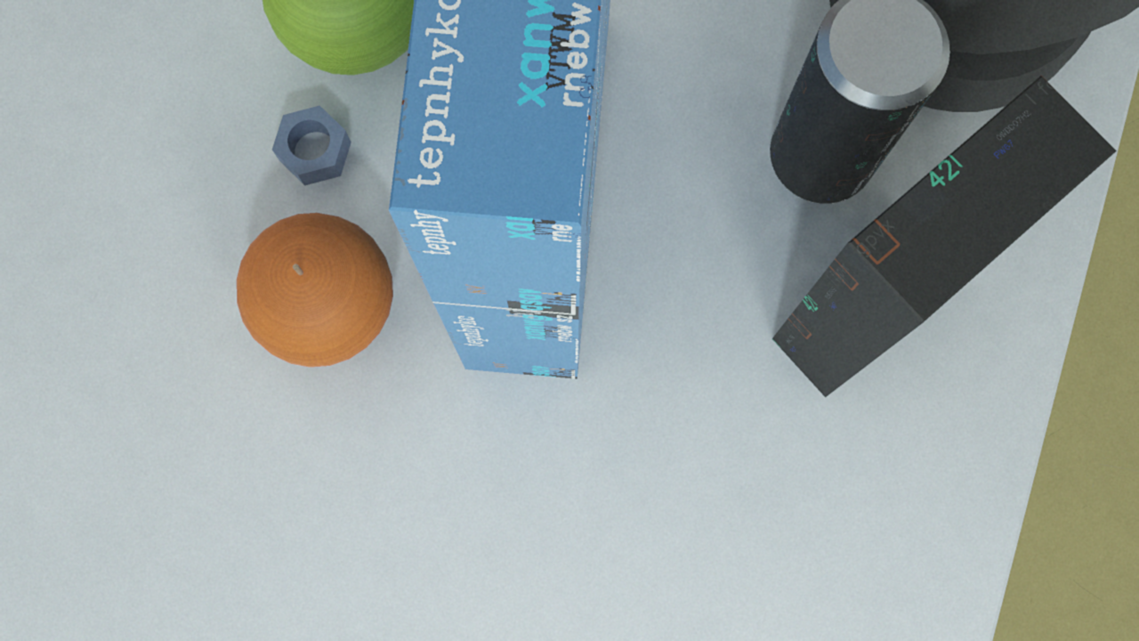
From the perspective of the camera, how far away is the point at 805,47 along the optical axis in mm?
650

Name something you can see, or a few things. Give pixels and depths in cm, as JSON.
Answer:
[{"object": "nut", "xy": [302, 127], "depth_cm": 63.2}, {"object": "box", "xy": [503, 173], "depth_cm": 36.0}]

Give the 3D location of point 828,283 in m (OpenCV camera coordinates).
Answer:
(0.100, -0.014, 0.494)

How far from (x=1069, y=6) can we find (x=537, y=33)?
296 millimetres

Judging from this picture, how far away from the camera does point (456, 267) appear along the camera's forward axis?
1.367 ft

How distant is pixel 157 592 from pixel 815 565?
0.308 meters

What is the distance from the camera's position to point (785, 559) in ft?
1.958

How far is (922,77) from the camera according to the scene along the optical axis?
0.504 metres

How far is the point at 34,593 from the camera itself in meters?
0.594

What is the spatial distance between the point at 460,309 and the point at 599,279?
0.156 metres

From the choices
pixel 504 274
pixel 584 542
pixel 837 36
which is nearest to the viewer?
pixel 504 274

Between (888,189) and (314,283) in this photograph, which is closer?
(314,283)

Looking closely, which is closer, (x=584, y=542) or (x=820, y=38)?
(x=820, y=38)

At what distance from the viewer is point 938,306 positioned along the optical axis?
0.442 metres

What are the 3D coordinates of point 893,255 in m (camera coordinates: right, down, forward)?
(0.114, -0.023, 0.446)

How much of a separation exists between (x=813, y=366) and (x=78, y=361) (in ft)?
1.154

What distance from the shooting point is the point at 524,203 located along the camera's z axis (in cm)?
35.8

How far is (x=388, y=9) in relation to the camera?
590 mm
